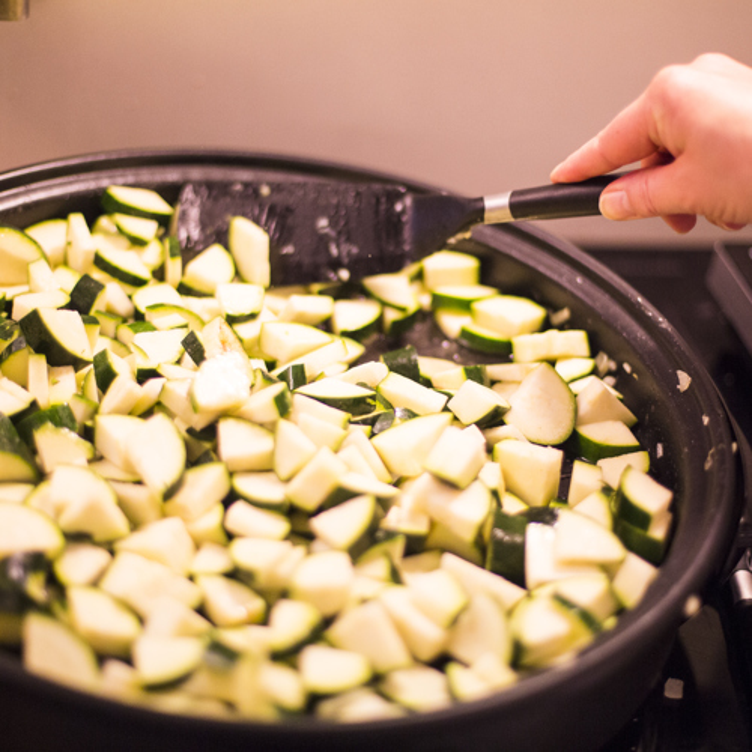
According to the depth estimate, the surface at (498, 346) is 60 centimeters from the camera.
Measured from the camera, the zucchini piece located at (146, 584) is 44 centimeters away.
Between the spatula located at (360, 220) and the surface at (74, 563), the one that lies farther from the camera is the spatula located at (360, 220).
